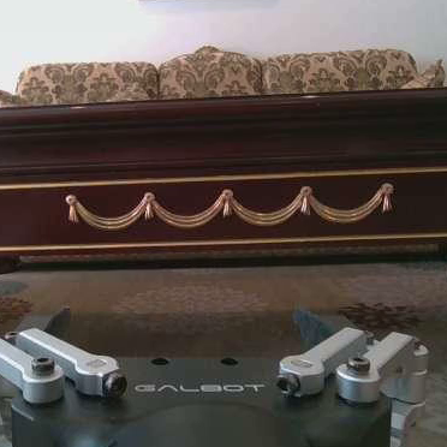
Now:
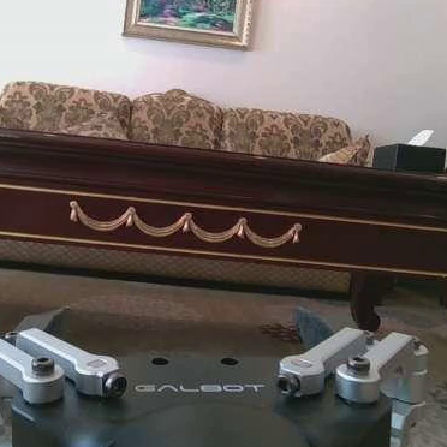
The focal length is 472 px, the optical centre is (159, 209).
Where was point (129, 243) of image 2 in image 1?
[152, 241]
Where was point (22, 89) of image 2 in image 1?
[38, 74]
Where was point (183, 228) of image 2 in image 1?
[223, 212]
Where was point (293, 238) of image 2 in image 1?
[383, 204]
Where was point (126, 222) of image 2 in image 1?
[145, 214]
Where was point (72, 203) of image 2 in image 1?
[69, 198]
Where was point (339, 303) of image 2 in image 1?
[428, 265]
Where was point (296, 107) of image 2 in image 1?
[346, 45]
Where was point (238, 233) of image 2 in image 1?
[302, 209]
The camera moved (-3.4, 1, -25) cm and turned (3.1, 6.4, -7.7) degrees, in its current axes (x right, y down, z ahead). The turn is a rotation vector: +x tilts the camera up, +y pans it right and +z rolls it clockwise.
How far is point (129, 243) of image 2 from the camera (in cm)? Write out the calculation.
Same point in image 1: (152, 241)
Lens distortion: small
Without the rotation = (152, 241) rotated by (-3.1, -6.4, 7.7) degrees = (93, 262)
Parallax in x = 93 - 129 = -36 px
Pixels from centre = 93 - 159 = -66 px
Depth = (focal length · move right - pixels from centre · move ahead) / parallax = (472 · (-3.4) - (-66) · (-25)) / (-36) = (-1604.8 - 1650) / (-36) = -3254.8 / (-36) = 90.4 cm
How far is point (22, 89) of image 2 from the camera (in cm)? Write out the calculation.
Same point in image 1: (38, 74)
Lens distortion: small
Without the rotation = (38, 74) rotated by (-3.1, -6.4, 7.7) degrees = (1, 78)
Parallax in x = 1 - 22 = -21 px
Pixels from centre = 1 - 159 = -158 px
Depth = (focal length · move right - pixels from centre · move ahead) / parallax = (472 · (-3.4) - (-158) · (-25)) / (-21) = (-1604.8 - 3950) / (-21) = -5554.8 / (-21) = 264.5 cm
